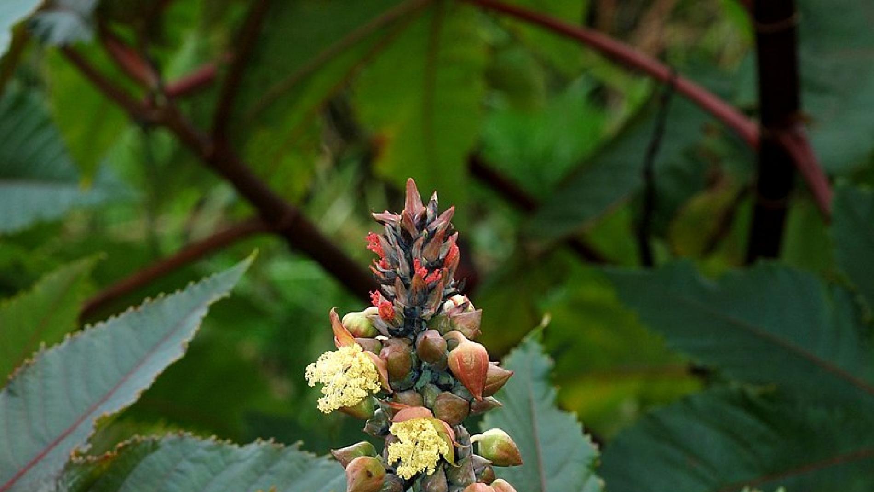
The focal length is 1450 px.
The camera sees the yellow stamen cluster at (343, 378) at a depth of 34.2 centimetres.
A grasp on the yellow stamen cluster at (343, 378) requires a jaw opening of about 1.6 centimetres.
